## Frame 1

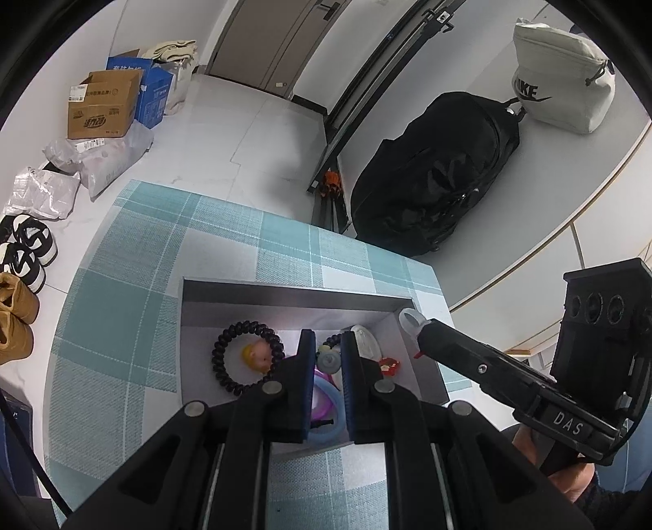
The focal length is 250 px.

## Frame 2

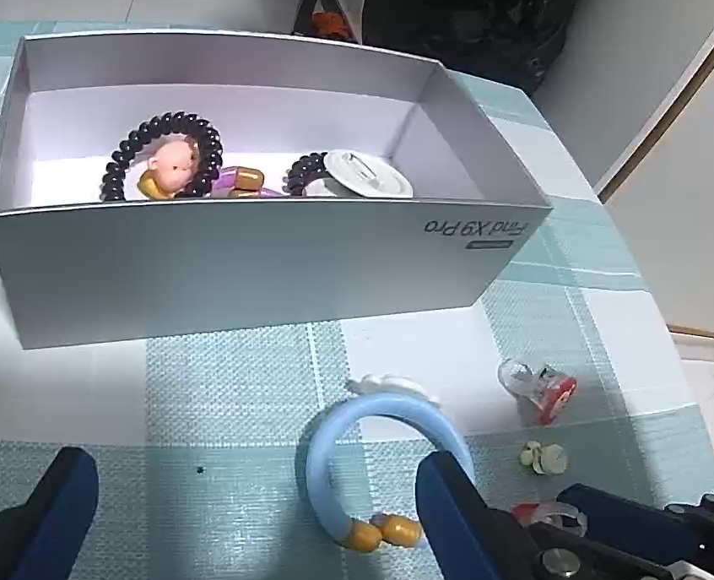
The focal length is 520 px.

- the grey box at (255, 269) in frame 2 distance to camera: 15.0 centimetres.
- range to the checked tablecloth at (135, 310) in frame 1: 14.2 centimetres.
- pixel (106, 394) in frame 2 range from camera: 14.4 centimetres.
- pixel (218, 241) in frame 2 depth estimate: 13.4 centimetres.
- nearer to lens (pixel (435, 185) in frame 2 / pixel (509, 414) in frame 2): Pixel (509, 414) in frame 2.
